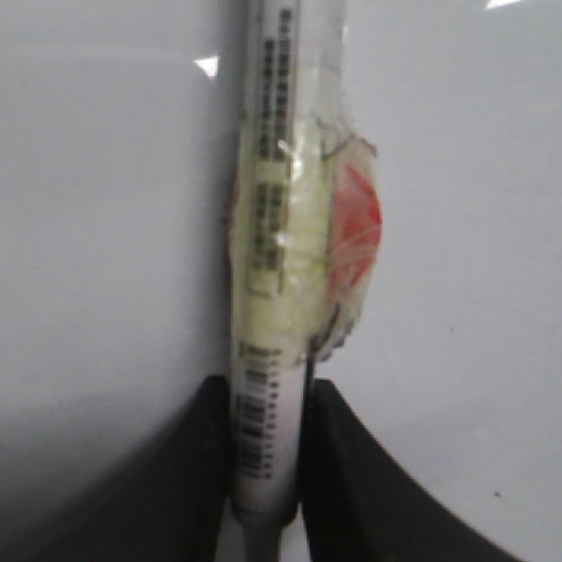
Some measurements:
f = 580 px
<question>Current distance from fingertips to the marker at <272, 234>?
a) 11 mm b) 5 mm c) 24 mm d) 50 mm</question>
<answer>d</answer>
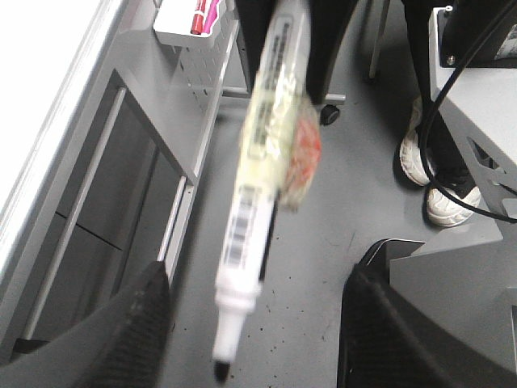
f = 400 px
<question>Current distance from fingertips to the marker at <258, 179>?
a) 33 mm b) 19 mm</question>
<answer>a</answer>
